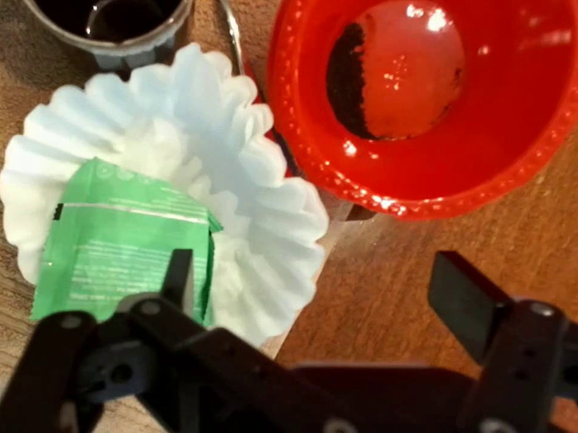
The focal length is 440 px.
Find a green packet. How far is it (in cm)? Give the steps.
Pixel: (126, 218)
Edges: (48, 237), (212, 254)
Apparent size = sqrt((212 - 48)^2 + (254 - 237)^2) = 165 px
Actual size ≈ 8.2 cm
Depth = focal length * actual size / apparent size = 440 * 8.2 / 165 = 21.9 cm
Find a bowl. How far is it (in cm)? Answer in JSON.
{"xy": [428, 91], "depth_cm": 25.1}
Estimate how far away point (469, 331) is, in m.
0.134
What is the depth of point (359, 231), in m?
0.281
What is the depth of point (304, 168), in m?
0.217
